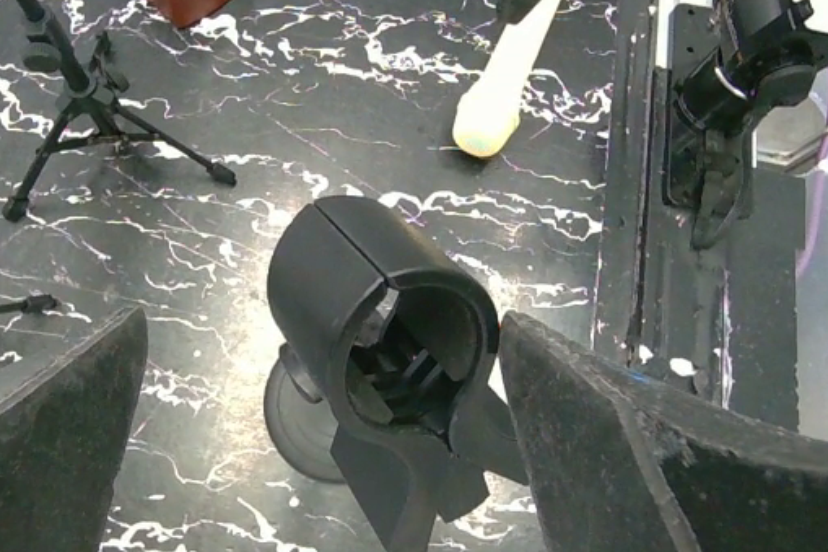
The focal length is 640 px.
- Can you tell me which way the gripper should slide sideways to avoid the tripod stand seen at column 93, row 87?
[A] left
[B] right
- B
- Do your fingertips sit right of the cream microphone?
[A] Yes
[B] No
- B
